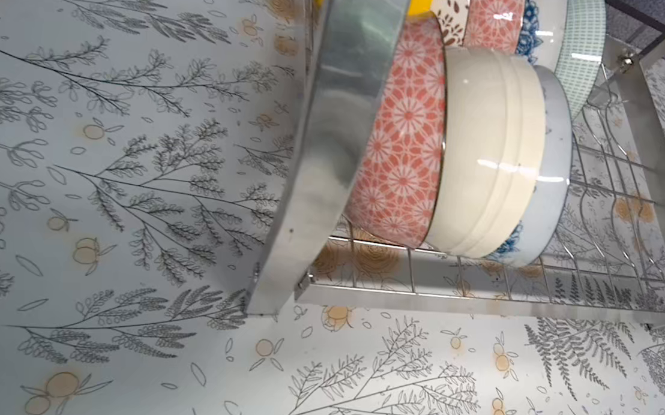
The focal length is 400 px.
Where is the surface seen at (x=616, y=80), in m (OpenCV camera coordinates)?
(0.323, -0.137, 0.428)

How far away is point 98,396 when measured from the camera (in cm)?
20.9

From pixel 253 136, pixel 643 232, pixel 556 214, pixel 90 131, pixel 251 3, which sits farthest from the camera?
pixel 643 232

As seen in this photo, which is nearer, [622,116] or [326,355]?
[326,355]

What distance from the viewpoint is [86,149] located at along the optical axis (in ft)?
0.860

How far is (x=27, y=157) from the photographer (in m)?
0.251

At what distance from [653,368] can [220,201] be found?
402mm

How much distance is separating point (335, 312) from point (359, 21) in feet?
0.604

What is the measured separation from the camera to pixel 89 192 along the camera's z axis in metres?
0.252

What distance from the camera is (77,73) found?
0.922 ft

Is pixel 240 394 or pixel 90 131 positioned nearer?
pixel 240 394

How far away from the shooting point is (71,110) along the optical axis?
0.885ft

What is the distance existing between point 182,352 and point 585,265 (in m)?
0.345

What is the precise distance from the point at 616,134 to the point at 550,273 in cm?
24.8

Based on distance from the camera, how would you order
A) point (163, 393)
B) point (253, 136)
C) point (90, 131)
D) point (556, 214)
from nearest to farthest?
point (556, 214) → point (163, 393) → point (90, 131) → point (253, 136)

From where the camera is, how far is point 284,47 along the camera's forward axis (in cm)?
34.2

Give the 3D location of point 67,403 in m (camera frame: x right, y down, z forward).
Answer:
(-0.119, 0.087, 0.205)

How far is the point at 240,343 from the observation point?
236 millimetres

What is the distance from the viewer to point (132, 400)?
21.2cm

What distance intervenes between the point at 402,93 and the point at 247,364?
0.523ft

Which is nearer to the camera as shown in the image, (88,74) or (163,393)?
(163,393)

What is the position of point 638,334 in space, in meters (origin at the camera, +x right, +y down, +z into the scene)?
(0.297, 0.114, 0.332)

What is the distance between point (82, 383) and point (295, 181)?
0.155 metres
